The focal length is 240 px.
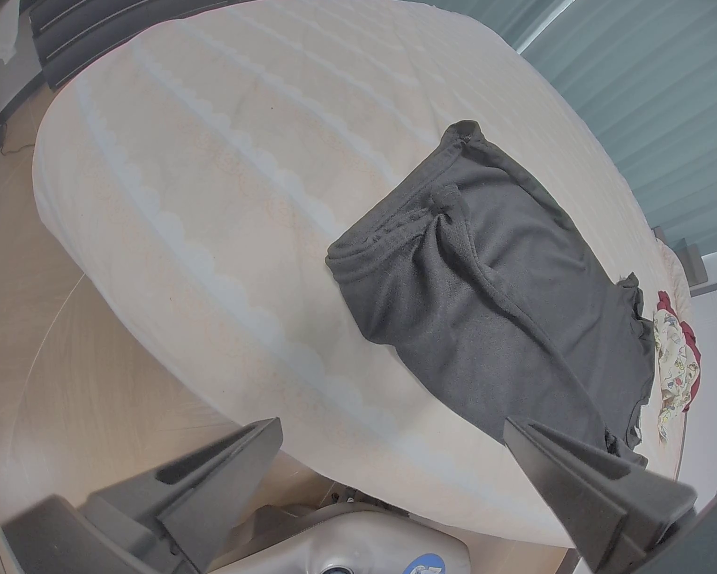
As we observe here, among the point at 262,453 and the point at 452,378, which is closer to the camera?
the point at 262,453

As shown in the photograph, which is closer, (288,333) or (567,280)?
(288,333)

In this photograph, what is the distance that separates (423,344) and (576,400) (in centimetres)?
20.4

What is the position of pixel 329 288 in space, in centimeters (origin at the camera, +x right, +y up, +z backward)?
(-1.8, -0.1, -14.9)

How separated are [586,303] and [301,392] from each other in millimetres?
355

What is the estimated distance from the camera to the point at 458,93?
0.289 m

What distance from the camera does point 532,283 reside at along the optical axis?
20.6 cm

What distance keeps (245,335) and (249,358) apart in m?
0.013

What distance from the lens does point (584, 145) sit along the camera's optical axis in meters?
0.510

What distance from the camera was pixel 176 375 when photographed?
121 mm

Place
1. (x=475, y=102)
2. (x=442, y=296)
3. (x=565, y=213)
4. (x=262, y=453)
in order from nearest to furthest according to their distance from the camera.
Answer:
(x=262, y=453)
(x=442, y=296)
(x=565, y=213)
(x=475, y=102)

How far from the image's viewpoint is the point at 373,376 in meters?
0.141

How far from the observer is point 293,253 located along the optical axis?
14.8cm

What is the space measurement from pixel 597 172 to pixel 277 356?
0.890 metres

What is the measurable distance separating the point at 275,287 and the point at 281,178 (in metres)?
0.078

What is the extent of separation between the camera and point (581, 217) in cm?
31.4

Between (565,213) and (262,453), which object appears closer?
(262,453)

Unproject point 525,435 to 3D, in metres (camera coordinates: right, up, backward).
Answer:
(0.055, -0.050, -0.062)

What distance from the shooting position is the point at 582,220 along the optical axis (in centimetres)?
31.1

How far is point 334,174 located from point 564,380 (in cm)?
28.2

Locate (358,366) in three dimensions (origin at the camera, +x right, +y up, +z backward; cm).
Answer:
(0.0, -4.7, -14.1)

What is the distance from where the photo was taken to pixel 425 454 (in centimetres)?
13.5

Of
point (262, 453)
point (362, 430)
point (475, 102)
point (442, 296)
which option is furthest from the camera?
point (475, 102)
